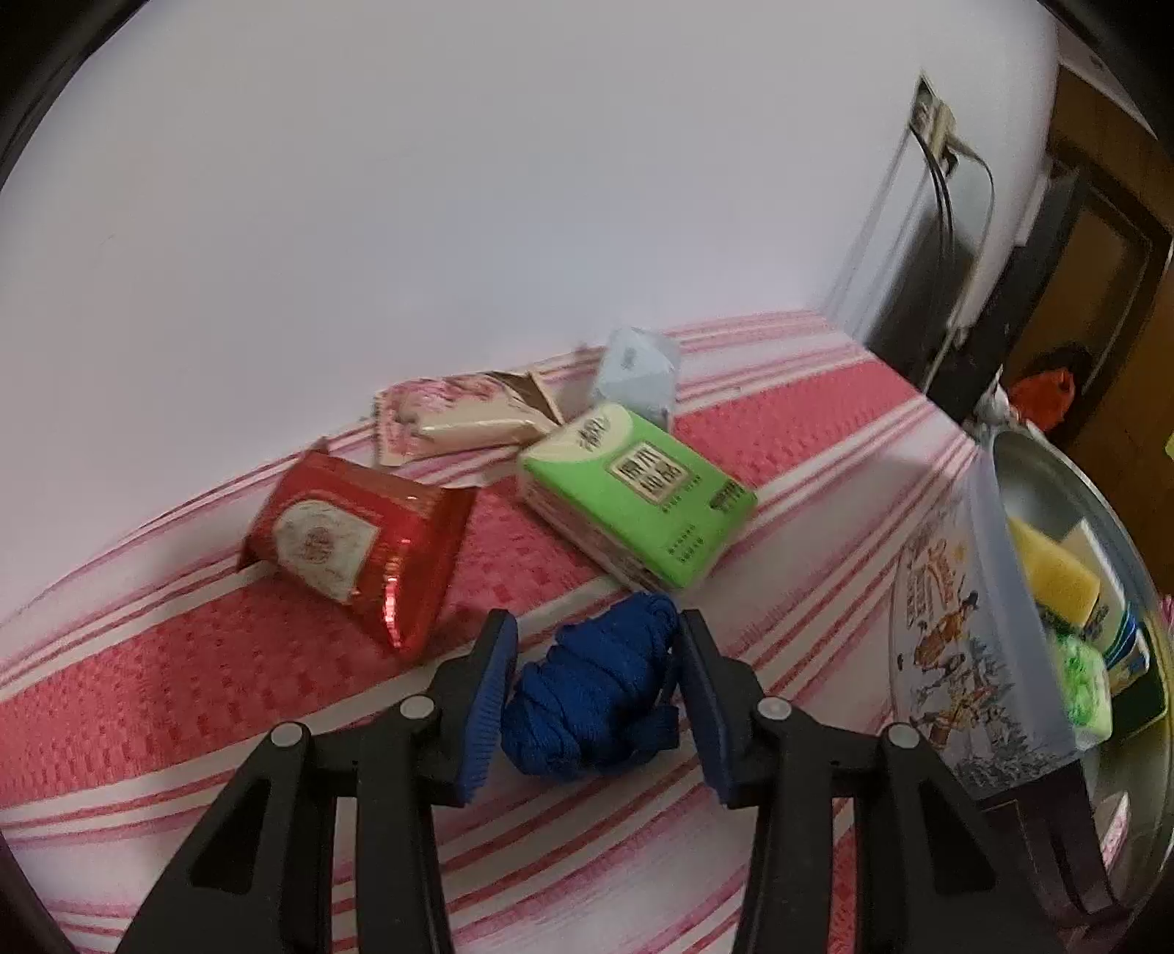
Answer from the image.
Prompt: Against the shiny red foil packet near column 373, row 541, is the green packet near column 621, row 488 positioned right or left in this shot?
Response: right

Prompt: Suppose the fingers open to 72 millimetres. Is the green packet near column 621, row 488 too wide to slip between them?
Response: No.

